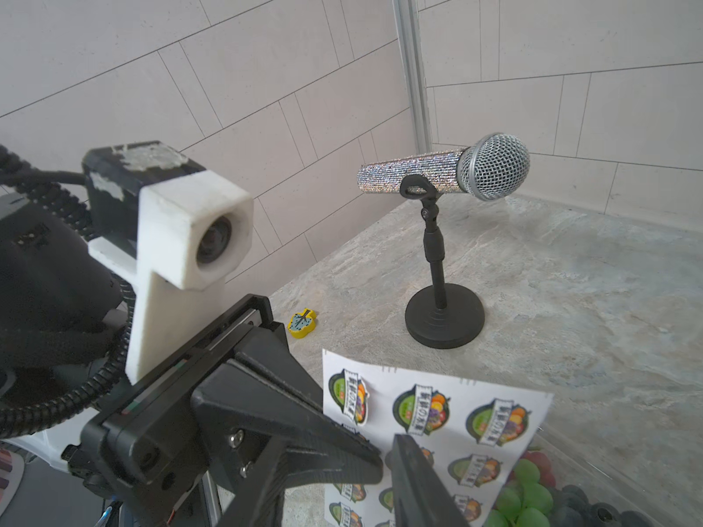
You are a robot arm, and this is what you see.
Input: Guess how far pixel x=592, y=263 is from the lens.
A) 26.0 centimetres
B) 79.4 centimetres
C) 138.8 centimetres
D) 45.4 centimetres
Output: D)
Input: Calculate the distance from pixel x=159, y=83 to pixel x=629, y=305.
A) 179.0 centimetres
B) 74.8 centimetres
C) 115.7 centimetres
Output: B)
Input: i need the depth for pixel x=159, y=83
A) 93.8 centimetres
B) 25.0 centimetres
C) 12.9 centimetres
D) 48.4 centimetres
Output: D)
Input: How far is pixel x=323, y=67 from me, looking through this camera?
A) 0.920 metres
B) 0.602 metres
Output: B)
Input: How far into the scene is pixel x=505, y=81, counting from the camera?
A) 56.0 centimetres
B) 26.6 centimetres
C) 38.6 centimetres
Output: A)
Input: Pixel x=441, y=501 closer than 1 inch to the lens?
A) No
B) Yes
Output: A)
